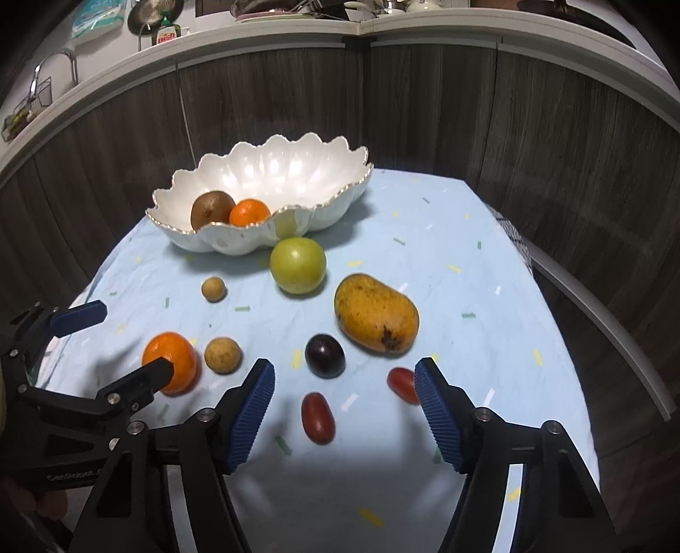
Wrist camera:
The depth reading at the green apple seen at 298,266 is 20 centimetres.
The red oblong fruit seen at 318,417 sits 14 centimetres from the camera.
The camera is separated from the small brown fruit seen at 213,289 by 21 centimetres.
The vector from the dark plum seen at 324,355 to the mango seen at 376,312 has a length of 4 centimetres.
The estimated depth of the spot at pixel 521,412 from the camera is 14 centimetres.
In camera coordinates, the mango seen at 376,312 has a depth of 17 centimetres.
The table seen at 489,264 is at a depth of 24 centimetres.
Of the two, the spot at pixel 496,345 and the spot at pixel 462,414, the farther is the spot at pixel 496,345.
